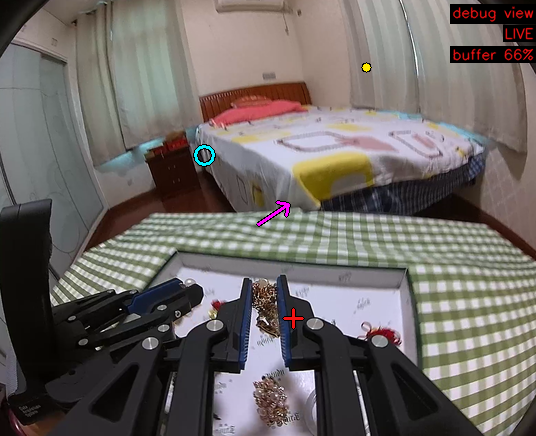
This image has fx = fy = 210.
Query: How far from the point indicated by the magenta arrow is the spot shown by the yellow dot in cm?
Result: Around 179.4 centimetres.
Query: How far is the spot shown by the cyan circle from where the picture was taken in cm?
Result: That's 173.7 centimetres.
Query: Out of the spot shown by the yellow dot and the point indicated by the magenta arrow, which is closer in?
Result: The point indicated by the magenta arrow, it seems.
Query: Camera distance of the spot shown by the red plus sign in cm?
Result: 8.0 centimetres.
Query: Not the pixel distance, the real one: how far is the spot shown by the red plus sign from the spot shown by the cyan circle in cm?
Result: Approximately 184.7 centimetres.
